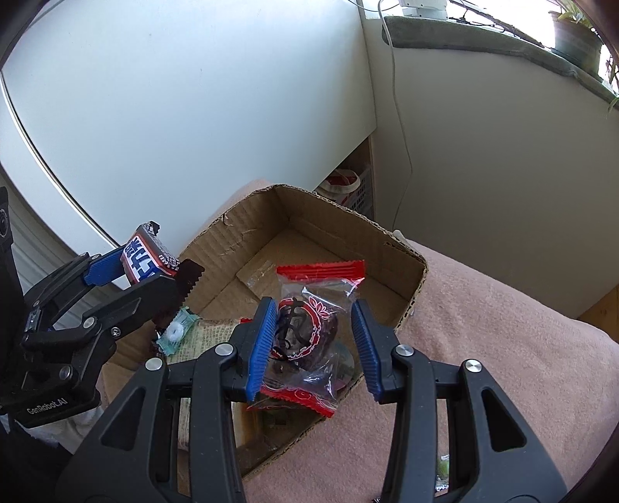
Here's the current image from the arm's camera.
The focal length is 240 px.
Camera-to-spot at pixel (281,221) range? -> 0.250 metres
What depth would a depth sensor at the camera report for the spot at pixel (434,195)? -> 0.597 metres
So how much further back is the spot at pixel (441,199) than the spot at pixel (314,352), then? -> 0.482 metres
